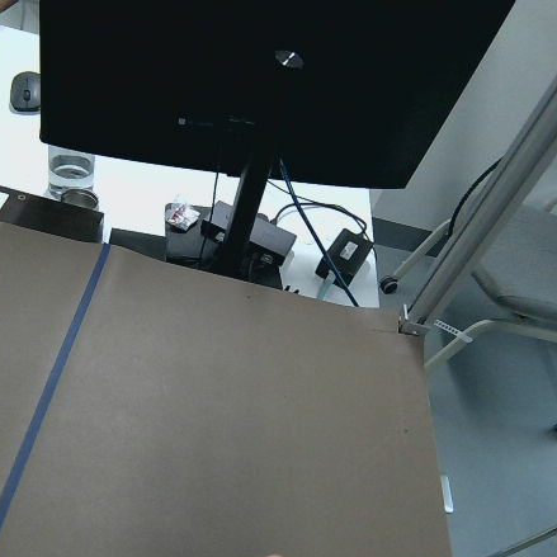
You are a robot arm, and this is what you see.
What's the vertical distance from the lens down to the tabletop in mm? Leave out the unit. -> 497
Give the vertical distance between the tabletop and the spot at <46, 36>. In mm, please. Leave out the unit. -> 208
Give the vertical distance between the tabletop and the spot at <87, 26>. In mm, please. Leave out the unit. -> 226
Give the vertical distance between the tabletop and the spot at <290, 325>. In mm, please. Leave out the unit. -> 0
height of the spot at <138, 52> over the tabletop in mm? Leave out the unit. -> 207
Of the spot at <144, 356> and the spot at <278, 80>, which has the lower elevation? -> spot at <144, 356>
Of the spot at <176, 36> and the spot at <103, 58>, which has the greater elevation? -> spot at <176, 36>
